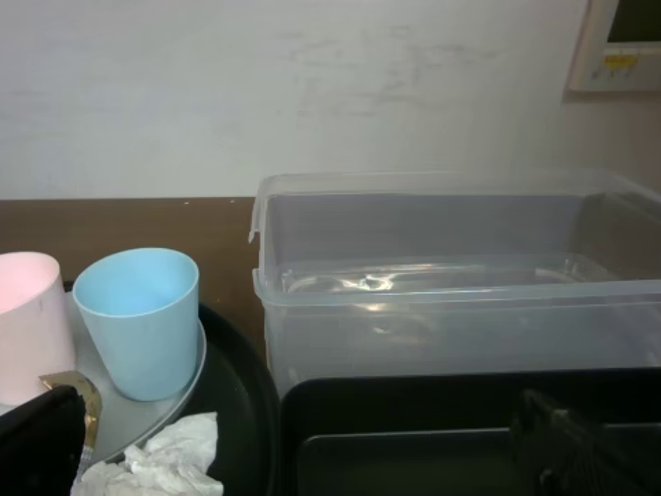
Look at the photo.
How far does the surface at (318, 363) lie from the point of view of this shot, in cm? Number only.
28.1
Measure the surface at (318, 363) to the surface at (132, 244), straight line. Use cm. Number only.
32.4
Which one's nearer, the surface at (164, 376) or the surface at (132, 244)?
surface at (164, 376)
